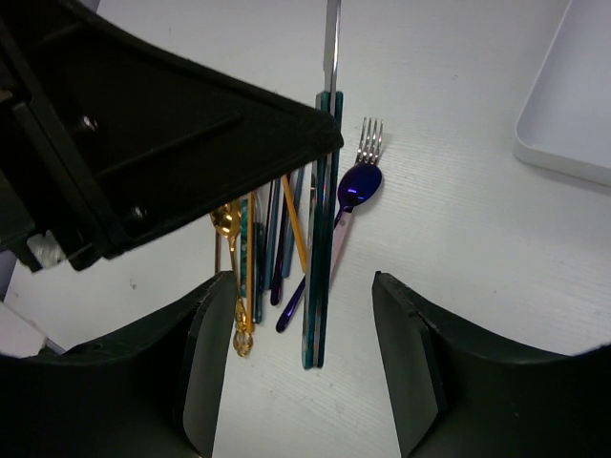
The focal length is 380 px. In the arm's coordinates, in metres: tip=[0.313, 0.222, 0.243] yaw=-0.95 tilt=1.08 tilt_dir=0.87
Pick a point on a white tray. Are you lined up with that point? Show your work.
White tray: pixel (563, 128)
Spot straight below the gripper: (304, 280)
Gap right in the picture ≈ 0.141 m
Gap up in the picture ≈ 0.135 m
Picture right, in the arm's axes = (cos(yaw), sin(yaw)) = (cos(-0.95), sin(-0.95)) = (0.582, -0.813)
Picture up, in the arm's axes = (-sin(yaw), cos(yaw)) = (0.813, 0.582)
Move = gap right · picture right + gap up · picture up = 0.141 · (0.582, -0.813) + 0.135 · (0.813, 0.582) = (0.192, -0.036) m
Goal = tip + move = (0.313, 0.222) + (0.192, -0.036) = (0.505, 0.186) m
Length of the move = √(0.192² + (-0.036)²) = 0.195 m
Lined up (within 0.02 m)? 0.195 ≥ 0.02, so no
